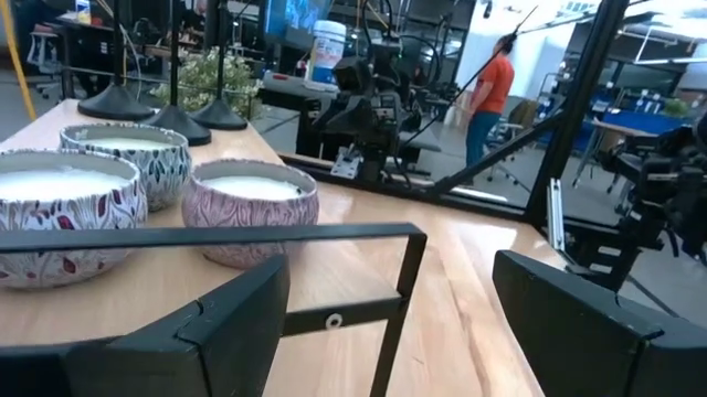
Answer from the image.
**I'm aiming for the patterned candle jar at (50, 182): left or right from here?**
Left.

**What's the offset between my fingertips and the patterned cup at (166, 171), per axis of my own frame?**
Left by 10.8 cm, up by 0.8 cm, forward by 8.1 cm.

**Give me the range from the camera to the patterned candle jar at (50, 182).**
13.7 cm.

**Point the gripper at the patterned candle jar at (50, 182): going by the camera picture, up or down?**
Up.

